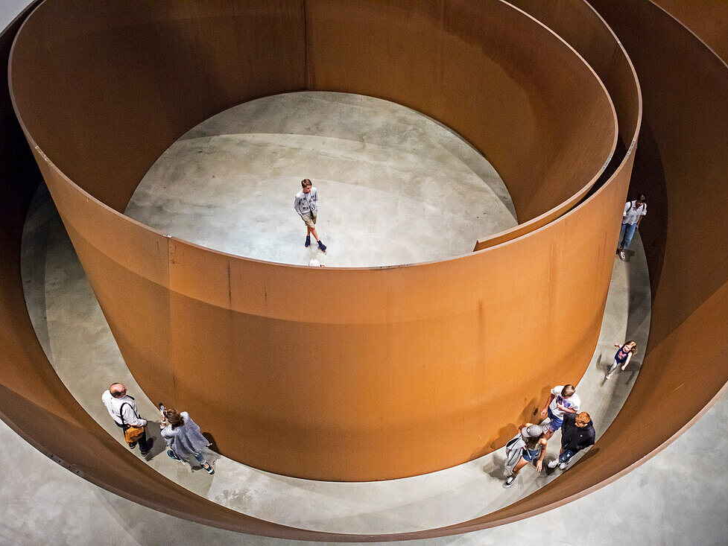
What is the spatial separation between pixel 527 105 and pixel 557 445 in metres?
4.59

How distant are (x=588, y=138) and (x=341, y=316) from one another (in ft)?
12.8

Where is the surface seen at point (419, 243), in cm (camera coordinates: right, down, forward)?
(76, -40, 902)

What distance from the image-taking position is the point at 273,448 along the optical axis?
663 centimetres

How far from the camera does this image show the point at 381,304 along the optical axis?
5.53 m

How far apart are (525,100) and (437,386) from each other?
4.71 m

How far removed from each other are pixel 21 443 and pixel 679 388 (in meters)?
6.49

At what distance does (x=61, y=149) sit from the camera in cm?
785

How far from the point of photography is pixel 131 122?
30.9 ft

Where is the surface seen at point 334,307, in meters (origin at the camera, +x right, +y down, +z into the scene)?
(-0.24, 0.29, 5.53)

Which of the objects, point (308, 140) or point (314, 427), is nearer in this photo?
point (314, 427)

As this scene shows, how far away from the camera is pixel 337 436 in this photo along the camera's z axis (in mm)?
6446

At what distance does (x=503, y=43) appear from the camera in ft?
29.8

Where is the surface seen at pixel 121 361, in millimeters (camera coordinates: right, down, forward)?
(-2816, 1029, 7717)

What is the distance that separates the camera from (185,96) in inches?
408

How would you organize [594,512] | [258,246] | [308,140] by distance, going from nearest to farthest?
[594,512]
[258,246]
[308,140]

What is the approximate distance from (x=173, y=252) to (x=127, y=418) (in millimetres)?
2032

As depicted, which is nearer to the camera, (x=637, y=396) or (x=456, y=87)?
(x=637, y=396)

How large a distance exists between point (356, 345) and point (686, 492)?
141 inches

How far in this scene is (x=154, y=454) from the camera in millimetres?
6981

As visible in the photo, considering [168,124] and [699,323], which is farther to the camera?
[168,124]

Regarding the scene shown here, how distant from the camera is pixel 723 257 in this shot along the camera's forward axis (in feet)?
24.1

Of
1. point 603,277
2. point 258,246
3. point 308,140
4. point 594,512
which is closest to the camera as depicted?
point 594,512
